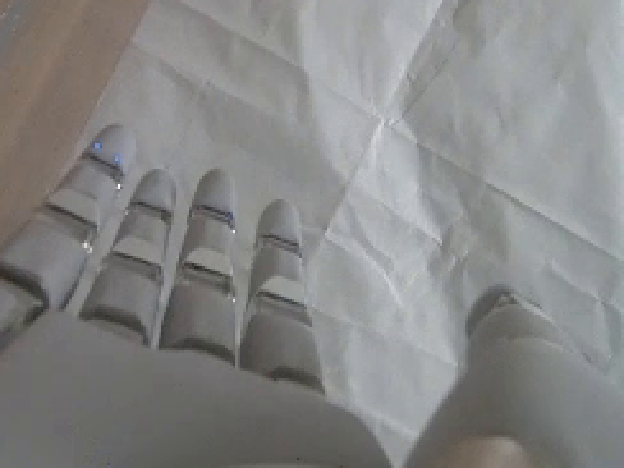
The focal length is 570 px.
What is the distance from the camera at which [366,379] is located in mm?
588

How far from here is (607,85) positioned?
562mm

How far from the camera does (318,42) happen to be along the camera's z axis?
0.543 m

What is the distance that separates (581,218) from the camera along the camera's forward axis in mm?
578

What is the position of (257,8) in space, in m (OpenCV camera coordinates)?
(-0.055, -0.199, 0.537)

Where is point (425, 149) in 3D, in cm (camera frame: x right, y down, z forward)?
(10.7, -7.7, 57.1)

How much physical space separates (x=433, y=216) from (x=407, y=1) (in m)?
0.193

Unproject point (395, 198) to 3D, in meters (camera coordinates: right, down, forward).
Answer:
(0.078, -0.033, 0.572)

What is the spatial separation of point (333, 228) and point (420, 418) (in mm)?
205

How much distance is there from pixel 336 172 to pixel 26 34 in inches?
12.58

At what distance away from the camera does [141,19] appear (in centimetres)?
52.8

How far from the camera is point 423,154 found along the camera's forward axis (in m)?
0.572

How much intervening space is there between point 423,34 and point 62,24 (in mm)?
344

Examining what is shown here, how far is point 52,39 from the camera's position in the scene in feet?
1.110

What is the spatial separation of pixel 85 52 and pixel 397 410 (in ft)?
1.419

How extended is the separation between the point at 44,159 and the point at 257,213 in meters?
0.200

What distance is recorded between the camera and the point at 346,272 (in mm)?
570

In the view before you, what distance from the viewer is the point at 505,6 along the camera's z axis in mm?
555
